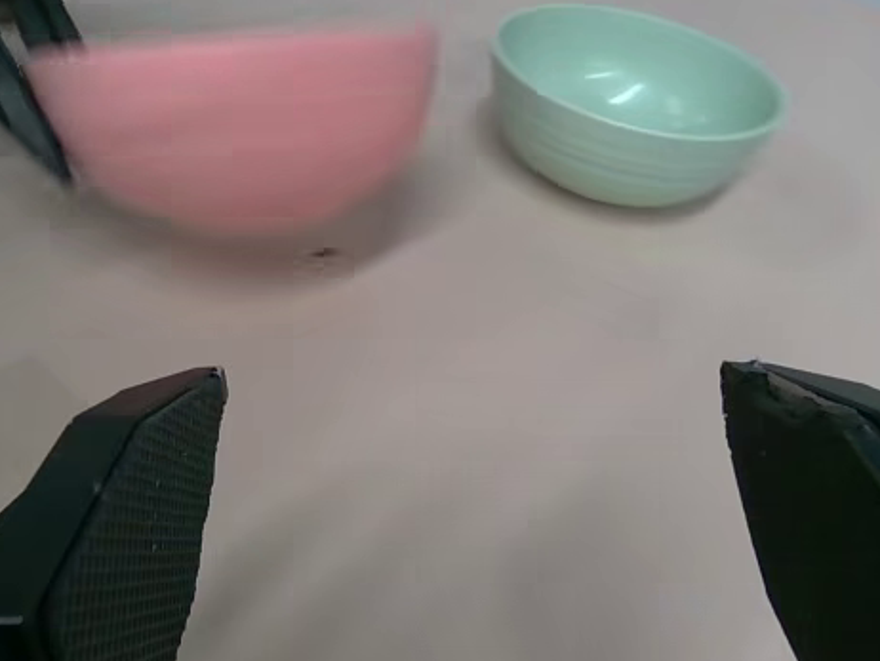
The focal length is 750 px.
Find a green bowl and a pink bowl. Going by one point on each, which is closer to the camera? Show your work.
Green bowl: pixel (639, 98), depth ≈ 37.9 cm
Pink bowl: pixel (240, 117), depth ≈ 20.5 cm
Depths: 20.5 < 37.9
Closer to the camera: pink bowl
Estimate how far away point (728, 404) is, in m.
0.098
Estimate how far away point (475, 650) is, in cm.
18.4
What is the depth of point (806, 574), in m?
0.077
